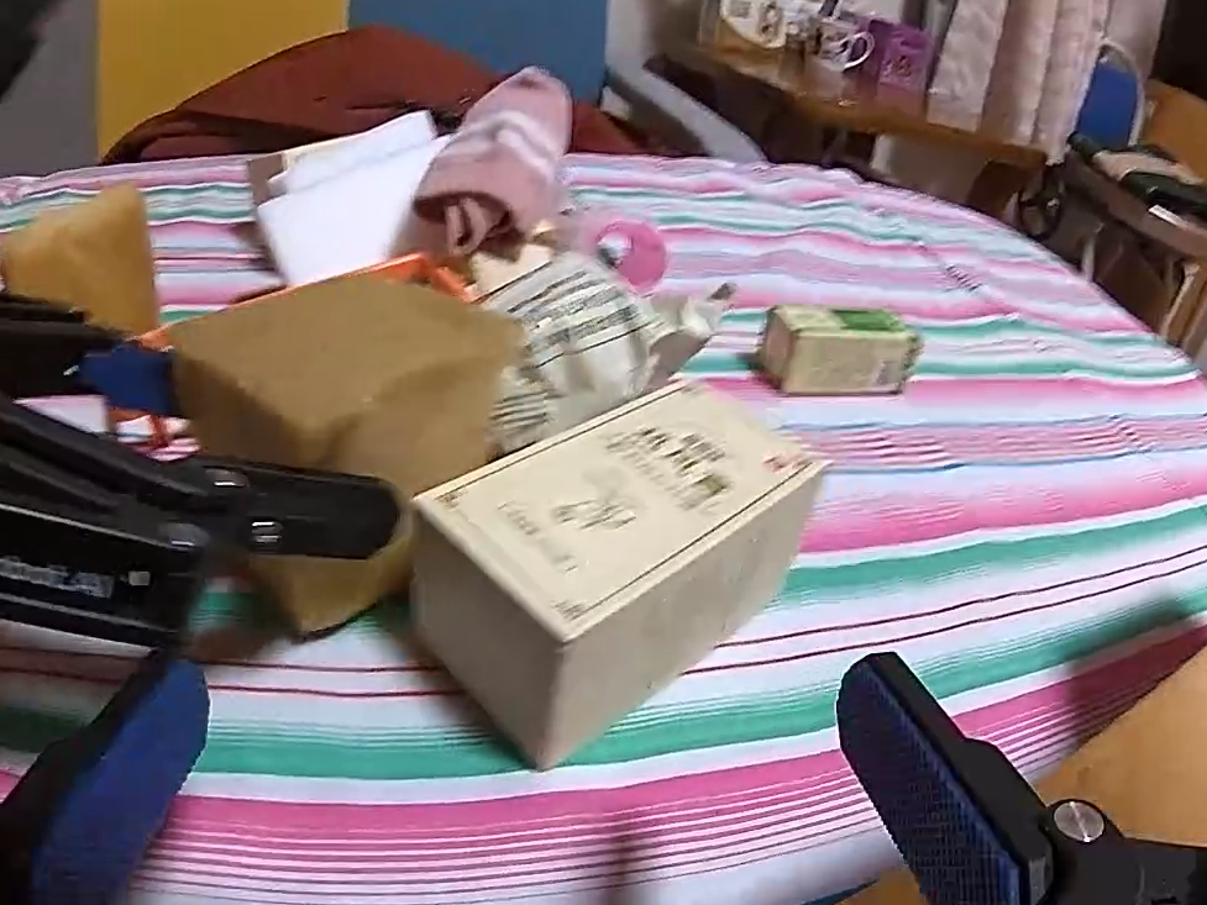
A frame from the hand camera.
**Question:** Camera-to-small green box near (838, 350) range? Give it in centimeters. No need to be exact.
**Answer:** Roughly 31 cm.

**Question:** what length is the beige medicine box near (612, 542)
Give it in centimeters. No need to be exact.
**Answer:** Roughly 11 cm.

**Question:** If you measured straight from the beige medicine box near (612, 542) to the small green box near (838, 350) with a ruler, what would you get? Give it in centimeters. No need to be exact.
**Answer:** Roughly 20 cm.

